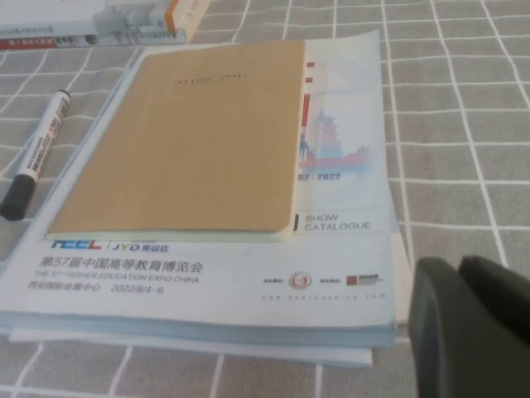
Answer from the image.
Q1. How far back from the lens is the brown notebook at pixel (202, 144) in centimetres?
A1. 33.2 cm

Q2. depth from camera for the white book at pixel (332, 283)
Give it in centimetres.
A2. 24.6 cm

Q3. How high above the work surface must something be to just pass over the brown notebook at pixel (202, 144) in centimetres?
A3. 2.7 cm

